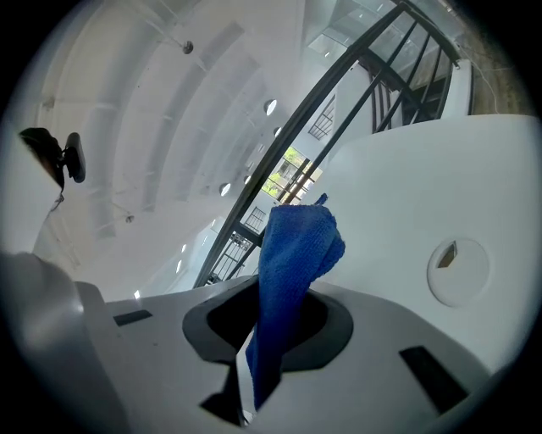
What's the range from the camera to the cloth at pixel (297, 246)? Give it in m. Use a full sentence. In camera coordinates, the cloth at pixel (297, 246) has a depth of 0.083 m.
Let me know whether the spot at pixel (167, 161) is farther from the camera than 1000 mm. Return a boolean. True
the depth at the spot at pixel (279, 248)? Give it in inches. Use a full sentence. The camera is separated from the spot at pixel (279, 248) by 3.5 in.
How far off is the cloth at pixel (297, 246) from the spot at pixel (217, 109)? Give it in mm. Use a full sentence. Measured in 3D, the distance from the spot at pixel (217, 109) to the cloth at pixel (297, 246) is 4942 mm.
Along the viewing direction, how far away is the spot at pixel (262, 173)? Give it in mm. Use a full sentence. The distance from the camera to the spot at pixel (262, 173) is 699 mm.
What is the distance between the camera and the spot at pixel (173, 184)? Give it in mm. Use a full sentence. In camera coordinates, the spot at pixel (173, 184) has a depth of 3713 mm.
